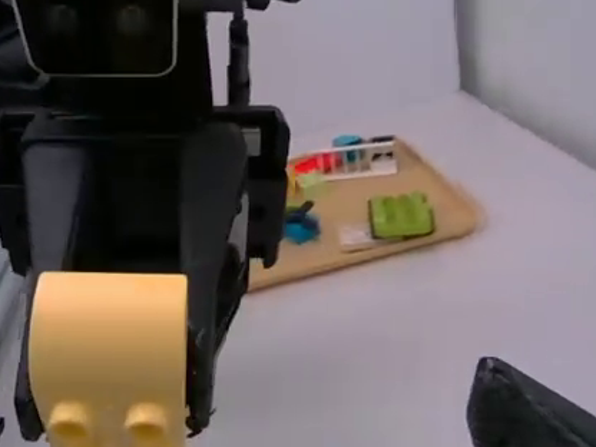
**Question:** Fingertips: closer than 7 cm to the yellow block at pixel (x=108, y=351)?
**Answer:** yes

